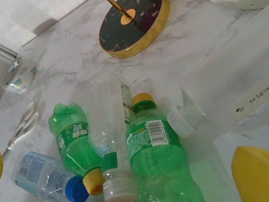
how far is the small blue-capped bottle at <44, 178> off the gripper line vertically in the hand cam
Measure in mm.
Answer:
Moving 212 millimetres down aligns it.
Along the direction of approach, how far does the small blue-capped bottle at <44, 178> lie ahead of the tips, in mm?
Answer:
Around 166 millimetres forward.
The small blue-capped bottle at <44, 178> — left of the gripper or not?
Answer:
Yep
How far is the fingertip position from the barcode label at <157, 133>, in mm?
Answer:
Estimated at 159 millimetres.
